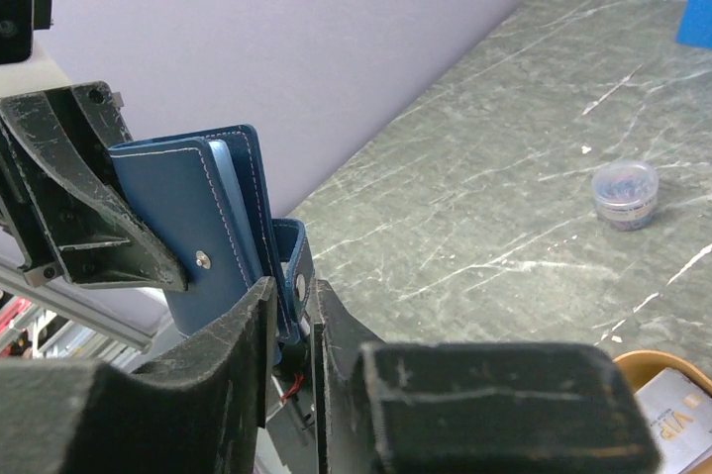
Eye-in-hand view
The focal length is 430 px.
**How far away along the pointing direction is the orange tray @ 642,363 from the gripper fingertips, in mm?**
Approximately 77 mm.

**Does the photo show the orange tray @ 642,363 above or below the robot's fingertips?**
In the photo, the orange tray @ 642,363 is below the robot's fingertips.

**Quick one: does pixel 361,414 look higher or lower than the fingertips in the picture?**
Pixel 361,414 is lower in the picture.

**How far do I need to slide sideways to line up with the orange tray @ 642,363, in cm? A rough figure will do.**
Approximately 30 cm right.

